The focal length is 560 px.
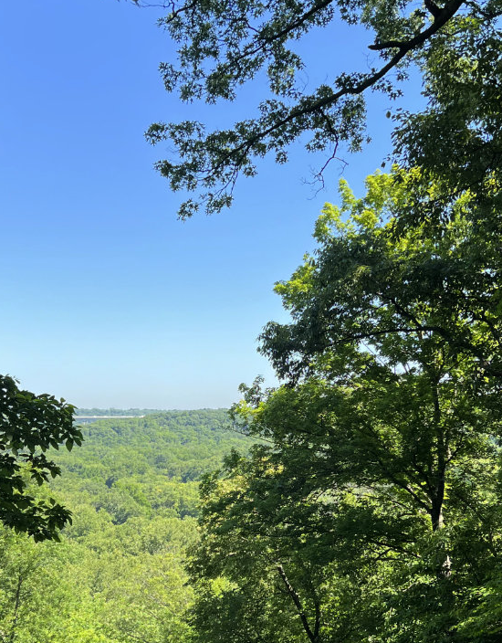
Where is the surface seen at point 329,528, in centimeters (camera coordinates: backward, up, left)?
(-1070, -407, -151)

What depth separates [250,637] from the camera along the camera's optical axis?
474 inches

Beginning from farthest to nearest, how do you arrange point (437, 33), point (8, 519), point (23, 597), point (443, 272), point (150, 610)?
1. point (150, 610)
2. point (23, 597)
3. point (443, 272)
4. point (437, 33)
5. point (8, 519)

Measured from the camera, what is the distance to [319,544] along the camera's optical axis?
1017 centimetres

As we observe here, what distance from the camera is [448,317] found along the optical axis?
10.0m

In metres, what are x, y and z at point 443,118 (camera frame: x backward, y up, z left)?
(-6.77, 2.28, -2.16)

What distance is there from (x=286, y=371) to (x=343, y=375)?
1.88 meters

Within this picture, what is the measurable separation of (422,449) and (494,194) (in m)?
5.38

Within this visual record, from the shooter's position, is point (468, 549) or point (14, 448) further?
point (468, 549)

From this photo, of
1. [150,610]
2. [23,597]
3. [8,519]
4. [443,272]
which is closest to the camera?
[8,519]

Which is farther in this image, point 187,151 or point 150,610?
point 150,610

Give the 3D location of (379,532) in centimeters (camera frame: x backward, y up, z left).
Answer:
(-1075, -416, -248)

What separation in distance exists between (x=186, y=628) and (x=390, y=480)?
16028 mm

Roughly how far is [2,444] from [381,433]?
853 centimetres

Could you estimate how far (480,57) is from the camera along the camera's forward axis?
6.38m

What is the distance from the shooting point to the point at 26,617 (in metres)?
22.0

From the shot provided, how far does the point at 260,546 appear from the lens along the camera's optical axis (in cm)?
1191

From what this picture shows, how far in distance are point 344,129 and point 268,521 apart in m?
7.38

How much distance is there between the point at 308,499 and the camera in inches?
432

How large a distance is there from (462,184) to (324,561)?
6923mm

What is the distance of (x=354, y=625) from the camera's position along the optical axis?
12249 mm

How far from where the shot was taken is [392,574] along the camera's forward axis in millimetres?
10862

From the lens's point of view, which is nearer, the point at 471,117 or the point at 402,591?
the point at 471,117
